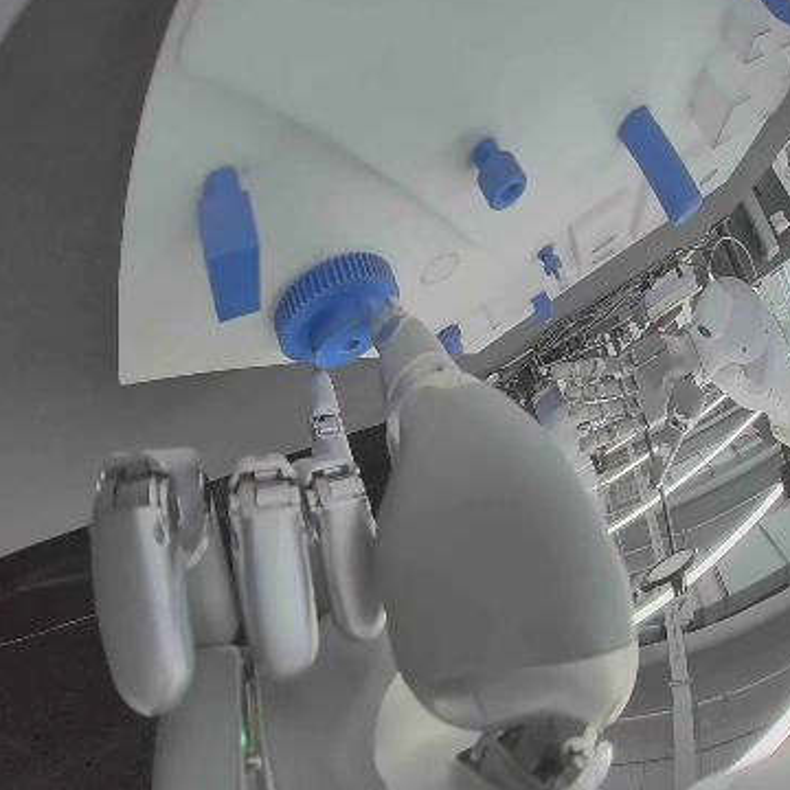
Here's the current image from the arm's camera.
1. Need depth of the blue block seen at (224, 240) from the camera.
~5.2 centimetres
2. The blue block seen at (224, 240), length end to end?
~3.2 centimetres
